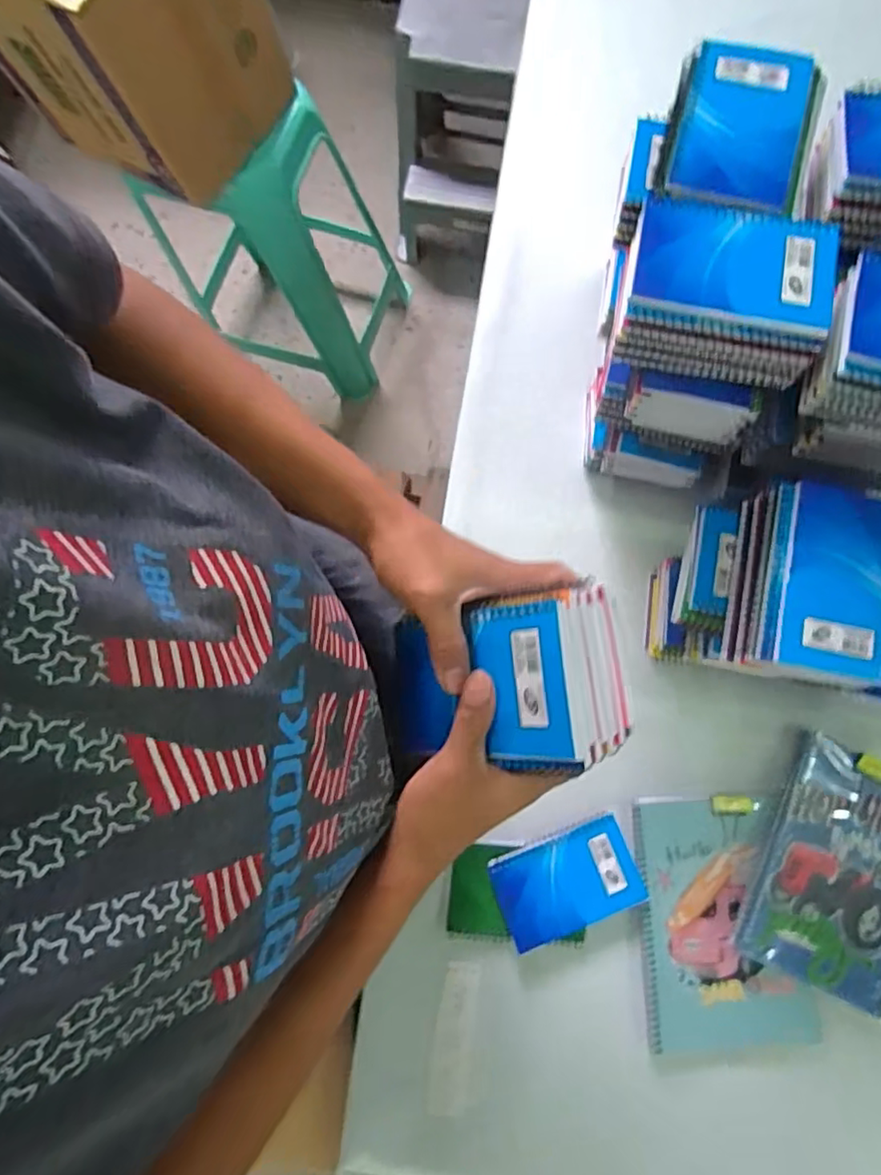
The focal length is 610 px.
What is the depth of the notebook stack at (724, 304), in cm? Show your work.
Opposite edges: (622, 279), (832, 316)
Physical size ~ 14.8 cm
Apparent size = sqrt((832 - 622)**2 + (316 - 279)**2) = 213 px
Distance = focal length * physical size / apparent size = 610 * 14.8 / 213 = 42.4 cm
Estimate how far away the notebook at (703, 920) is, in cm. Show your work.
Opposite edges: (716, 795), (734, 1054)
Physical size ~ 24.1 cm
Apparent size = sqrt((734 - 716)**2 + (1054 - 795)**2) = 260 px
Distance = focal length * physical size / apparent size = 610 * 24.1 / 260 = 56.5 cm
